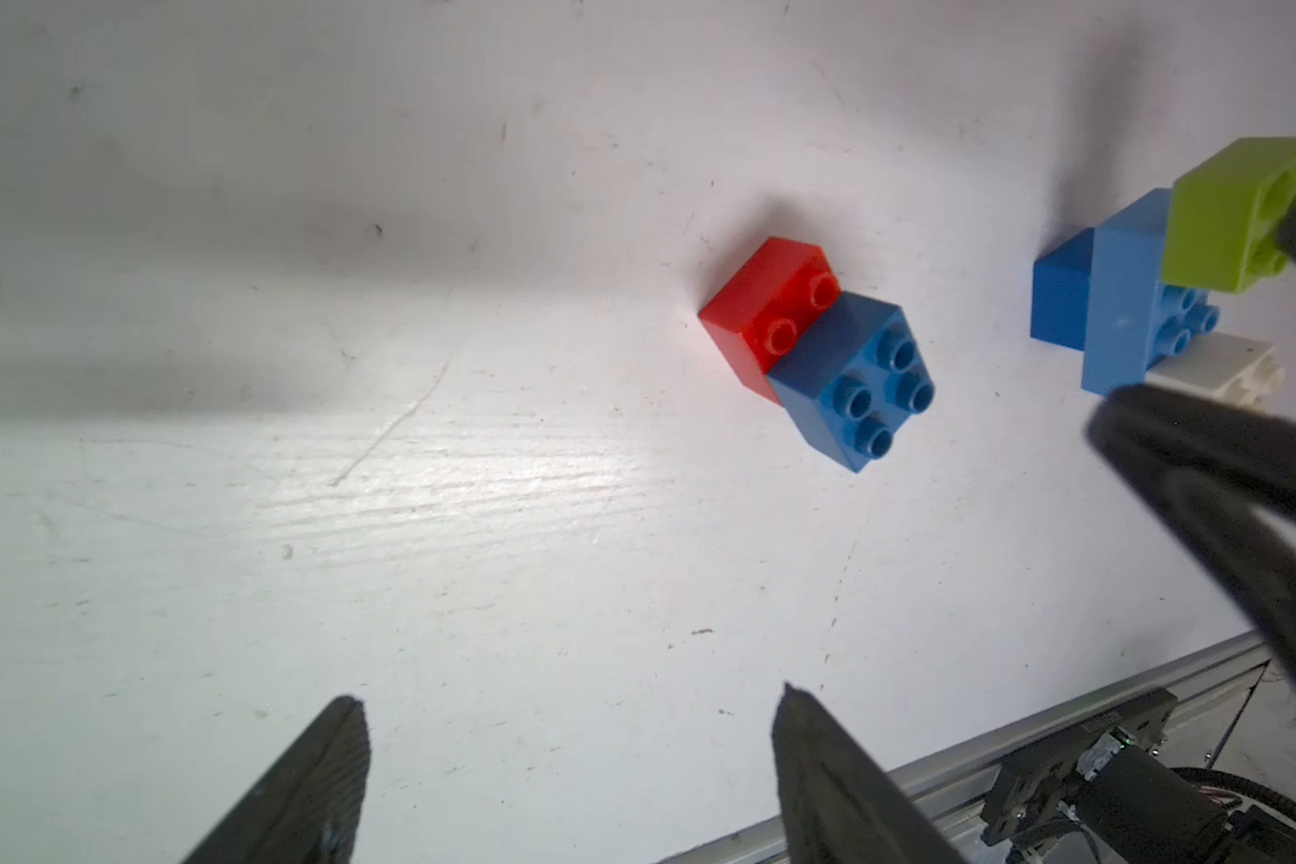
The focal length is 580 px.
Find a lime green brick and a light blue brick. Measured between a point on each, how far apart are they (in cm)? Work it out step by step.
Lime green brick: pixel (1234, 197), depth ≈ 16.0 cm
Light blue brick: pixel (1147, 317), depth ≈ 18.8 cm
Gap in the image plane ≈ 2.8 cm
Depth gap = 18.8 − 16.0 = 2.8 cm
Distance = √(gap in the image plane² + depth gap²) = √(2.8² + 2.8²) = 4.0 cm
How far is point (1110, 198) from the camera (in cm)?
21.8
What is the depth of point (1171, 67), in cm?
20.6
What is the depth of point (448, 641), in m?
0.17
